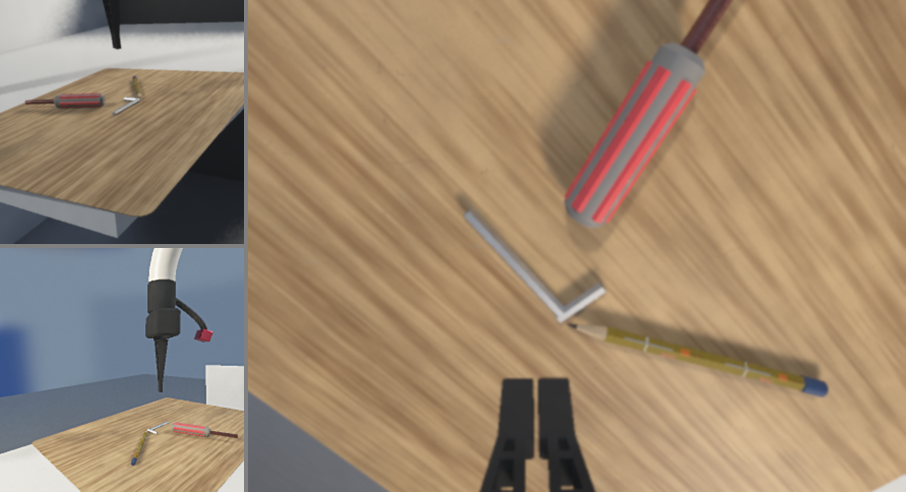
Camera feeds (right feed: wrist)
Query: What vertical offset, in the gripper frame, lies between the screwdriver and the gripper's approach axis?
A: down 8 cm
B: up 8 cm
Result: B: up 8 cm
Query: left or right of the jaws: the pencil
A: right
B: left
Result: A: right
Query: Looking at the image, how far left or right of the fingertips is the screwdriver?
A: left 5 cm
B: right 5 cm
Result: B: right 5 cm
Query: Are my fingertips within 10 cm of the hex key?
A: No
B: Yes
Result: B: Yes
